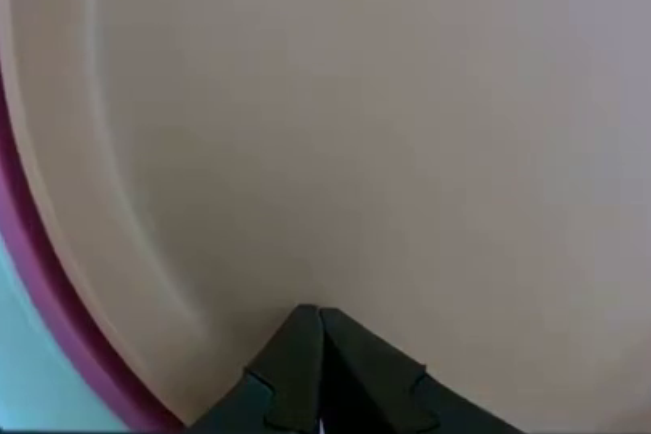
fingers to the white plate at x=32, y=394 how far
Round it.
Around 6 cm.

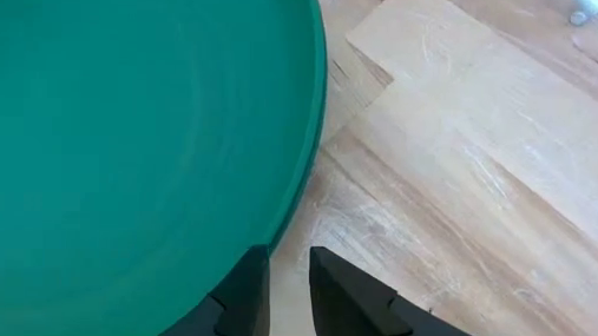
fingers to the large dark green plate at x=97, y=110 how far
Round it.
Around 12 cm.

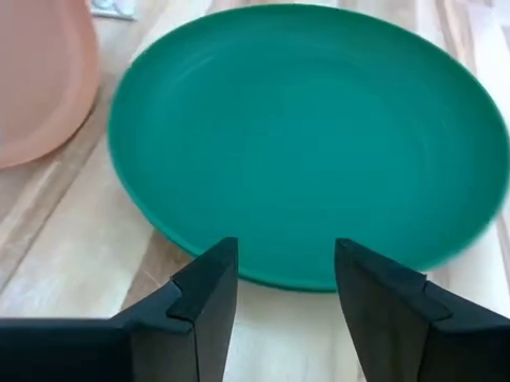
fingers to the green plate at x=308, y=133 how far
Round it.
Around 17 cm.

